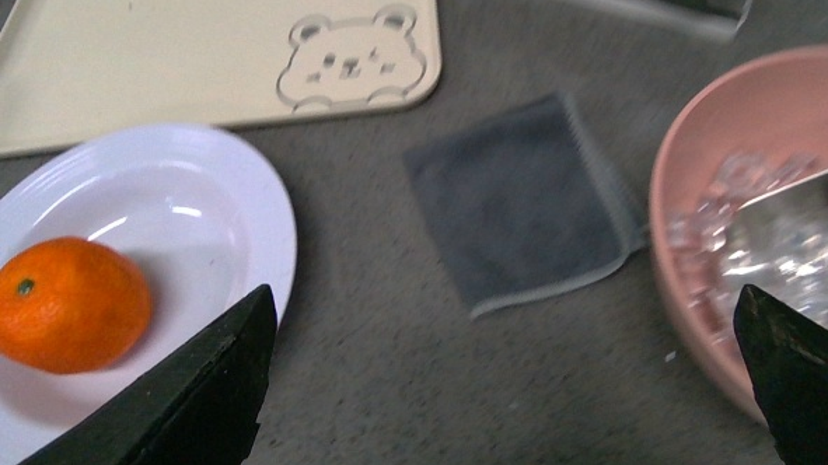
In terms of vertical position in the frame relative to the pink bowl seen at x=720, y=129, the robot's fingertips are further down.
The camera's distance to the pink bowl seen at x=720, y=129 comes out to 0.293 m.
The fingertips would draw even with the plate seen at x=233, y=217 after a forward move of 0.216 m.
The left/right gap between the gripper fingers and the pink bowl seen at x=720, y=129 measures 0.135 m to the right.
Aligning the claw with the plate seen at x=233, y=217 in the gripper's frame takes 0.146 m to the left and 0.131 m down.
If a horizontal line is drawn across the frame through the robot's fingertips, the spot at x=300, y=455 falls below it.
